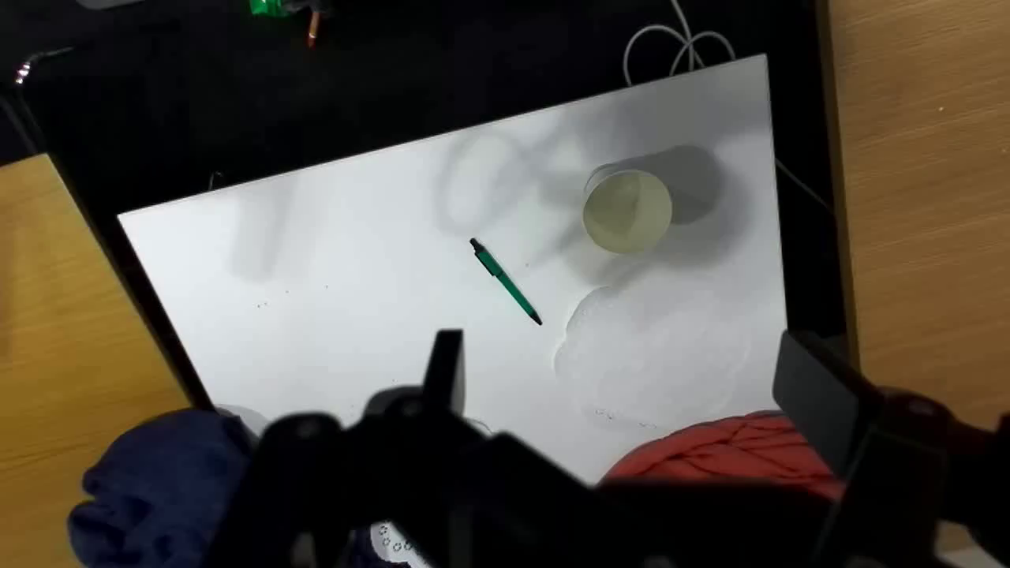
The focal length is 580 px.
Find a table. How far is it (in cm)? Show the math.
Location: (362, 269)
Edges: (203, 385), (780, 242)
Size in pixels = sqrt((780 - 203)^2 + (385 - 242)^2) = 594 px
True size: about 75.4 cm
Depth = focal length * true size / size in pixels = 580 * 75.4 / 594 = 73.6 cm
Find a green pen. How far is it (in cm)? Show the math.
Location: (505, 279)
Edges: (470, 239), (541, 324)
Size in pixels = sqrt((541 - 470)^2 + (324 - 239)^2) = 111 px
True size: about 14.4 cm
Depth = focal length * true size / size in pixels = 580 * 14.4 / 111 = 75.2 cm
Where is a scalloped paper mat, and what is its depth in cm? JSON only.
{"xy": [656, 356], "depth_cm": 76.3}
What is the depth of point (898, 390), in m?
0.803
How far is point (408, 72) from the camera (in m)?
1.273
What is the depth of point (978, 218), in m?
0.708
